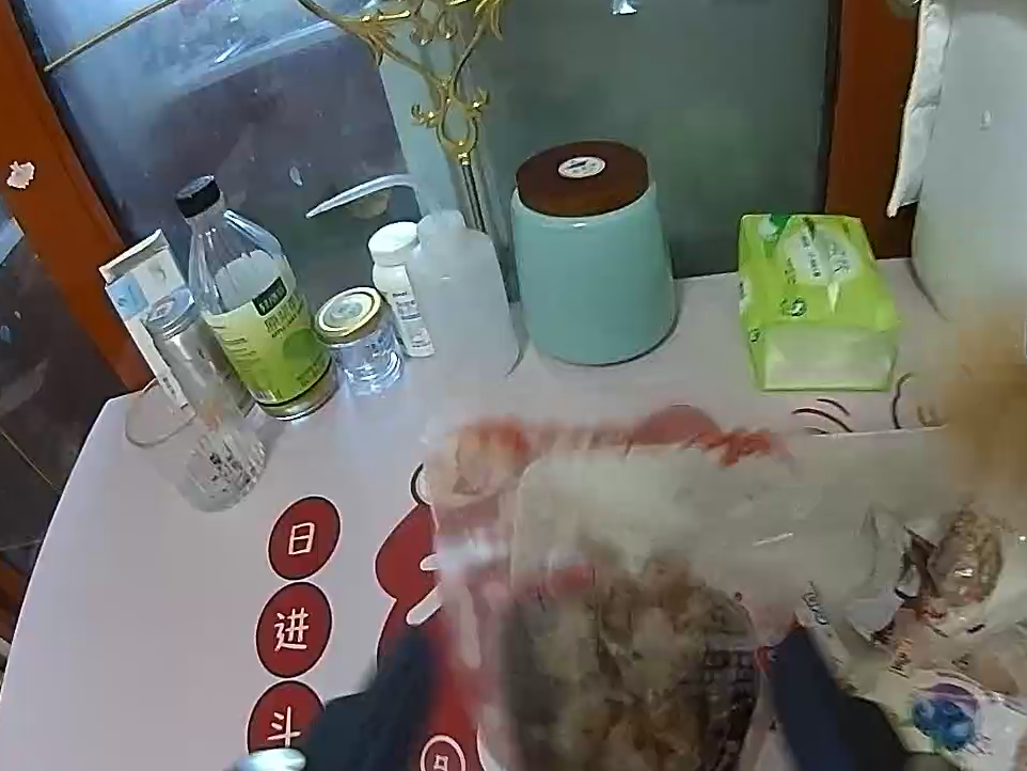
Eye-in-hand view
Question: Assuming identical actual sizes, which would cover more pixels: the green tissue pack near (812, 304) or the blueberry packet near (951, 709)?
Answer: The blueberry packet

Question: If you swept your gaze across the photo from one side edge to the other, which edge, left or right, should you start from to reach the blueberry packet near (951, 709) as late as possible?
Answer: Left

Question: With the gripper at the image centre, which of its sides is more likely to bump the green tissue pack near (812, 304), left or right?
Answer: Right

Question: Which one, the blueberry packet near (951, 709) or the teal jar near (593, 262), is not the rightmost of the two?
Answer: The teal jar

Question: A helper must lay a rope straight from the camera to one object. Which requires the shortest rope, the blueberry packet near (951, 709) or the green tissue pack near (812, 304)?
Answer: The blueberry packet

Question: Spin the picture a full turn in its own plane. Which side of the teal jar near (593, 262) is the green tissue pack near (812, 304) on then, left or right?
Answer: Right

